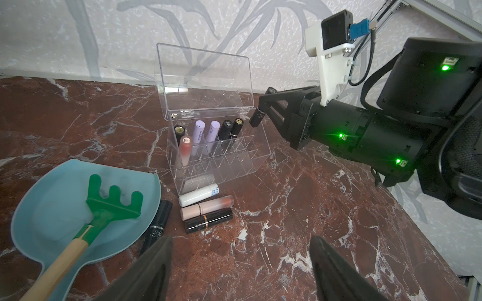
Ranked by vertical place in the image, with rank 1 nearest the top edge, which of the wooden handle @ column 62, row 264 or the teal plastic scoop @ column 47, row 193 has the lower-numbered rank?
the teal plastic scoop

If the teal plastic scoop @ column 47, row 193 were moved to the opposite side of the gripper, would it then be to the left of the gripper from the camera's view?
no

If pixels are streamed from the bottom row upward, does the wooden handle @ column 62, row 264 arrive before the teal plastic scoop @ column 47, row 193?
yes

